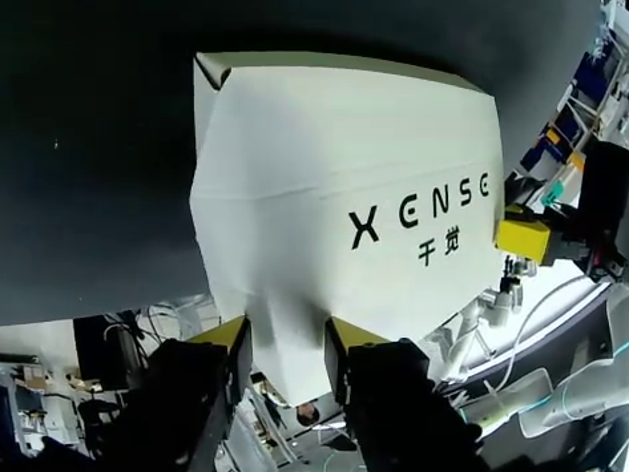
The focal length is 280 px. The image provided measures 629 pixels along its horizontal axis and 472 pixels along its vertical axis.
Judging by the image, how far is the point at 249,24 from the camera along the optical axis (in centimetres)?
9.3

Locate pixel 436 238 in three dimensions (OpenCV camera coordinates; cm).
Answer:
(7.1, 0.2, 15.2)

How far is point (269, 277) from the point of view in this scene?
9.9 centimetres

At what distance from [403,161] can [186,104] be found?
0.339ft

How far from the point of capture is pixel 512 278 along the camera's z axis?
1.19 metres

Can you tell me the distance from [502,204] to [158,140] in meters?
0.25

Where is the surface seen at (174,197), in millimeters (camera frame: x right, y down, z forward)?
(-82, -22, 150)

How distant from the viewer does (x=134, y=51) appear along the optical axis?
0.250 ft

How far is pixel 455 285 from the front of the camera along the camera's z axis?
179mm

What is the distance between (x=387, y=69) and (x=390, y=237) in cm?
7.8

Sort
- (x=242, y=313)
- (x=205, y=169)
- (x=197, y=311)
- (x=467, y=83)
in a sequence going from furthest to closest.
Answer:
1. (x=197, y=311)
2. (x=467, y=83)
3. (x=242, y=313)
4. (x=205, y=169)

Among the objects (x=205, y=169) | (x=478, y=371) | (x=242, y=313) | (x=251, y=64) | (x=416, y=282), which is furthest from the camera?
(x=478, y=371)

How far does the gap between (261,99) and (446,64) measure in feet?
0.56

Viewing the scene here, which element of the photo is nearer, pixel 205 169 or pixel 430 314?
pixel 205 169

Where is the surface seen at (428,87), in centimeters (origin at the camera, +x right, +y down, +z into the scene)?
(6.0, -7.4, 12.0)

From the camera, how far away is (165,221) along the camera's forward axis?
160 millimetres

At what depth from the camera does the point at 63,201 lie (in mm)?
105

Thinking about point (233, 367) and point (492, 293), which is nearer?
point (233, 367)

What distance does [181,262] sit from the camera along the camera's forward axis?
202 millimetres

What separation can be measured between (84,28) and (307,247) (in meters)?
0.12

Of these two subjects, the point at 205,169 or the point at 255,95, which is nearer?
the point at 255,95

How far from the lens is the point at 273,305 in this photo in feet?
0.34

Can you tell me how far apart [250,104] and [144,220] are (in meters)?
0.11
